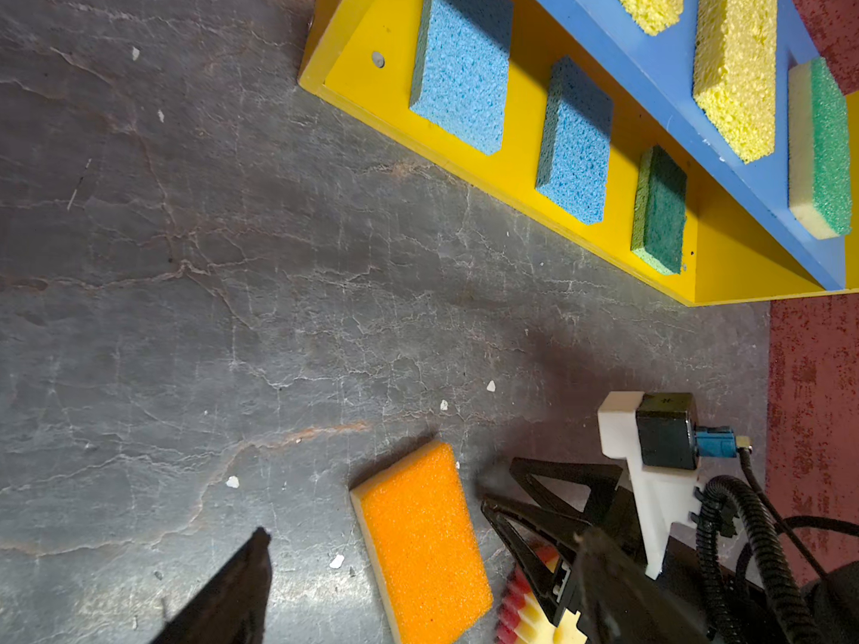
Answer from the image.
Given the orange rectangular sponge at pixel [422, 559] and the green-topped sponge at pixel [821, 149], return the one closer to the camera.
the orange rectangular sponge
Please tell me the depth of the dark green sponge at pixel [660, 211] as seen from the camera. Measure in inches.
16.8 in
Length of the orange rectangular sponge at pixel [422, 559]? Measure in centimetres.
12.2 cm
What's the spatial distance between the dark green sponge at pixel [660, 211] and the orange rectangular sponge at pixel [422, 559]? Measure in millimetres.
393 mm
